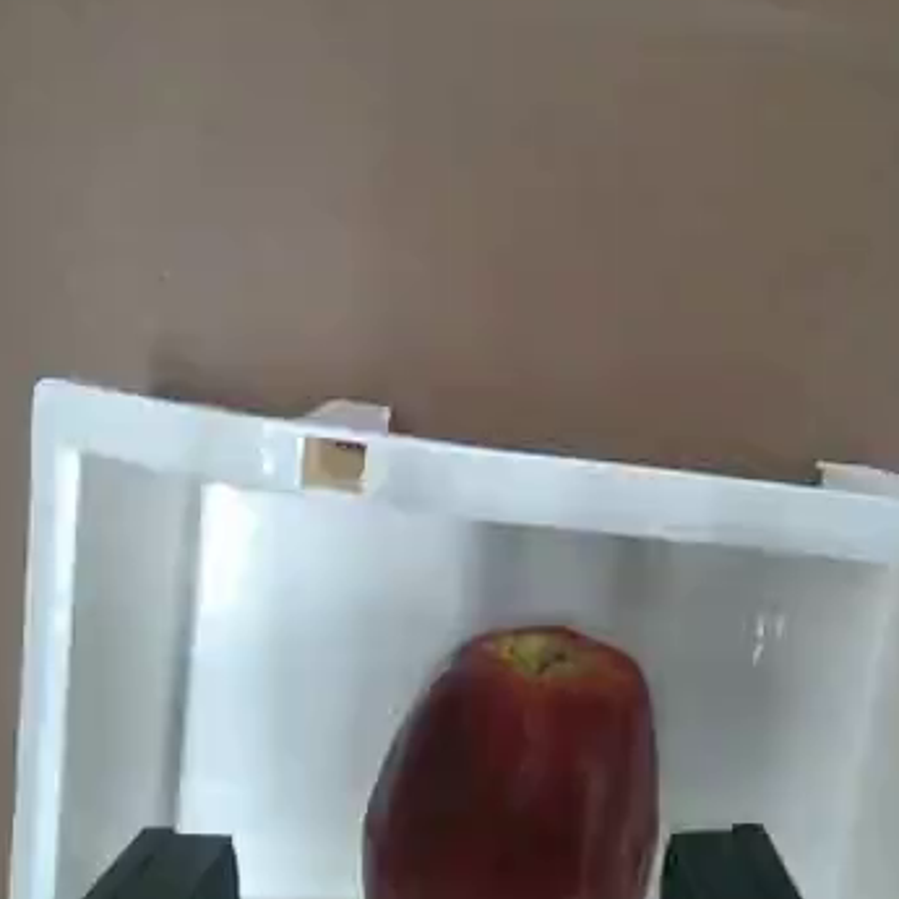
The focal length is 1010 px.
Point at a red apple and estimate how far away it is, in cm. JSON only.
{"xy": [509, 827], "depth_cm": 22.1}
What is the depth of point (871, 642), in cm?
29.1
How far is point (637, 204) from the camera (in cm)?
26.5
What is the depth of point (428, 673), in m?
0.277
